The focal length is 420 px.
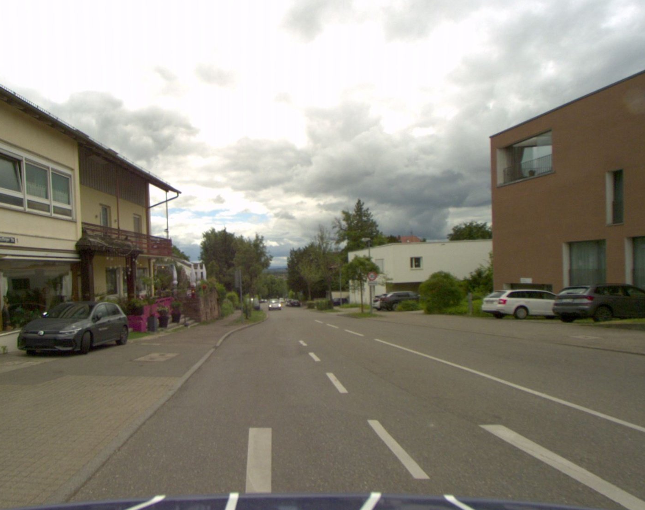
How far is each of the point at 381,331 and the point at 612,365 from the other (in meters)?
9.01

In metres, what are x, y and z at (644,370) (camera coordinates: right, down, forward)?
(6.09, 2.31, 9.65)

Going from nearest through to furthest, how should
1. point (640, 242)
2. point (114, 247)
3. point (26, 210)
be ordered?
point (26, 210) < point (114, 247) < point (640, 242)

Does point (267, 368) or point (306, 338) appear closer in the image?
point (267, 368)

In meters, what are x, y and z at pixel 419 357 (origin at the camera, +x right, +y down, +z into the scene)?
(2.22, 2.53, 10.89)

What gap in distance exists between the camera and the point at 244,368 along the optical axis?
9.13 meters

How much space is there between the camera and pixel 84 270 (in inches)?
546

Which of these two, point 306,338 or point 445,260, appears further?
point 445,260

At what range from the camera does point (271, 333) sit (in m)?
18.5

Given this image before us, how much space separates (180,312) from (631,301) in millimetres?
19343

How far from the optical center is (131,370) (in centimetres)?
868

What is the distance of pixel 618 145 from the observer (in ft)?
76.6

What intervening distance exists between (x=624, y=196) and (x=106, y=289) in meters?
24.8

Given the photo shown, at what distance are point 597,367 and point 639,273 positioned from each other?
16.0m

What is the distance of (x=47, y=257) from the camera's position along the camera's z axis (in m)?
11.9

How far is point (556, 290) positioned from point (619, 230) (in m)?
4.50

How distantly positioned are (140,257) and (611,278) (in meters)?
22.9

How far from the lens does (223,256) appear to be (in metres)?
69.9

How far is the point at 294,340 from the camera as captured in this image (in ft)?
48.8

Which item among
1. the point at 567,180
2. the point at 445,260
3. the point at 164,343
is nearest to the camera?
the point at 164,343

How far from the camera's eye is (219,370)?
8.99 m

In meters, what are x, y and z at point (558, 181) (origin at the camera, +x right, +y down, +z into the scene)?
(12.19, -3.84, 26.31)

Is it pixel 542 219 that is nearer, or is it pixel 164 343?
pixel 164 343
